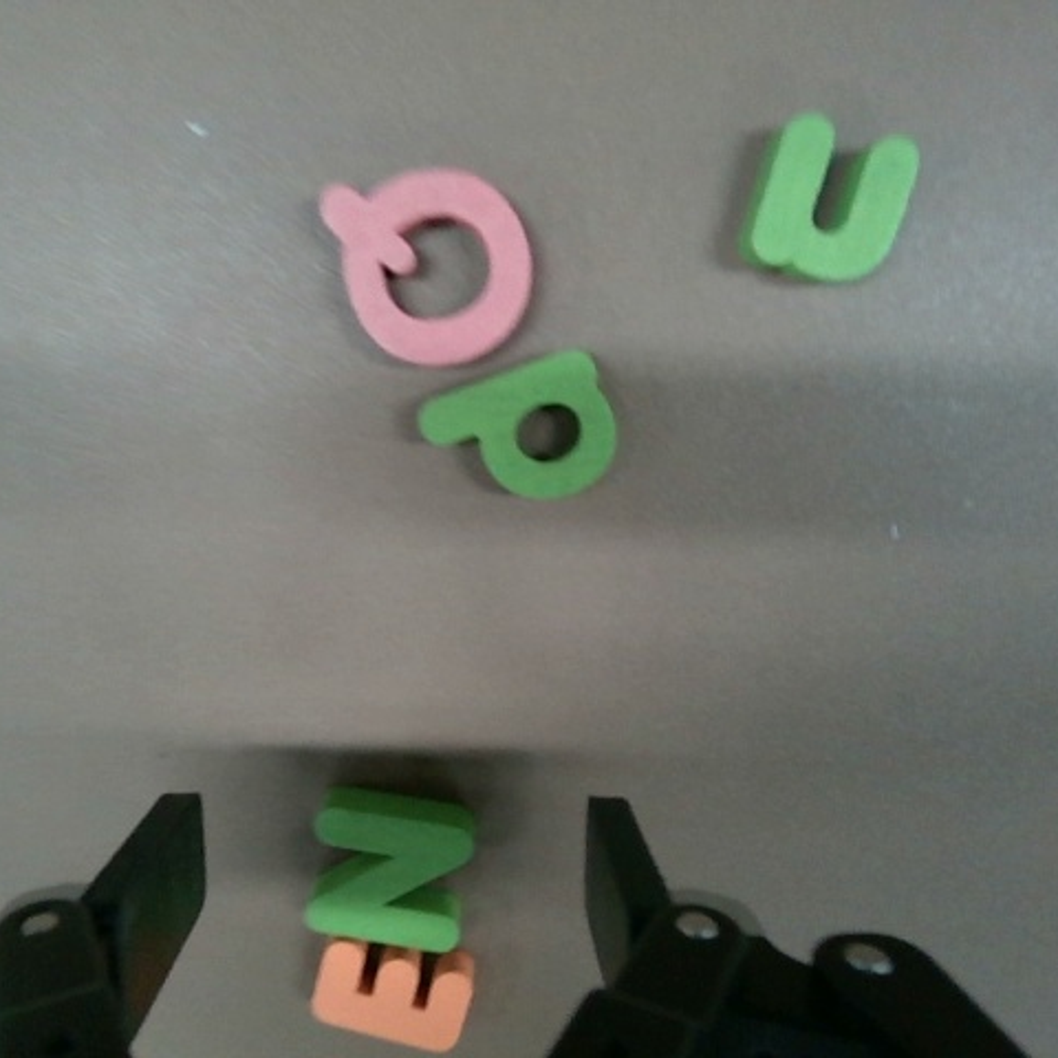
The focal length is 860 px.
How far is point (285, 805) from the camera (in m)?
0.178
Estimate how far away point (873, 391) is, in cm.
15.4
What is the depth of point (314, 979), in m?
0.187
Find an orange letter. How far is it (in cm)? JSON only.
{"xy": [386, 1003], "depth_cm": 17.8}
